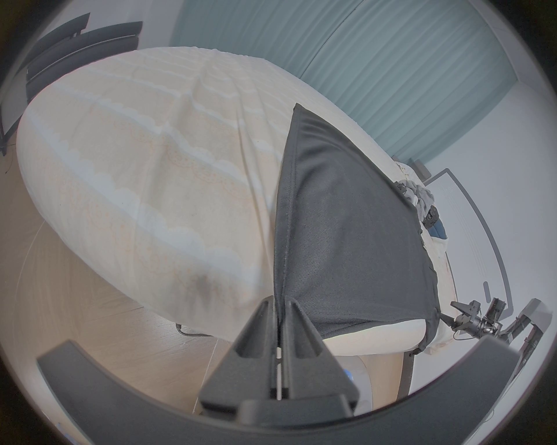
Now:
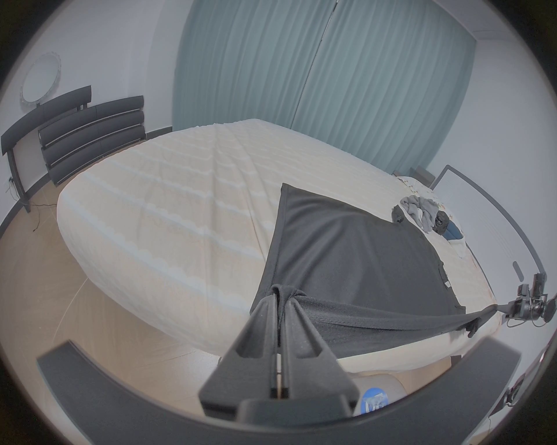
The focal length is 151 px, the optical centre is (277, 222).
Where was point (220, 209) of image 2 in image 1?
[196, 111]
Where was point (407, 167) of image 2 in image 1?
[406, 156]
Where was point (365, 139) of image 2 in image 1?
[375, 114]
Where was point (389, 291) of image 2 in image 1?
[392, 266]
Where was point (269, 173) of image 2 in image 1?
[270, 99]
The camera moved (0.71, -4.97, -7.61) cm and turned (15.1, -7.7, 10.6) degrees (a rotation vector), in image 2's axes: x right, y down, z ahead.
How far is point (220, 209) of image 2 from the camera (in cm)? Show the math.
Match in image 1: (196, 111)
Lens distortion: too large to triangulate
Estimated depth ≈ 26.0 cm
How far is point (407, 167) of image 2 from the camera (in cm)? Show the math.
Match in image 1: (406, 156)
Lens distortion: too large to triangulate
Estimated depth ≈ 143.0 cm
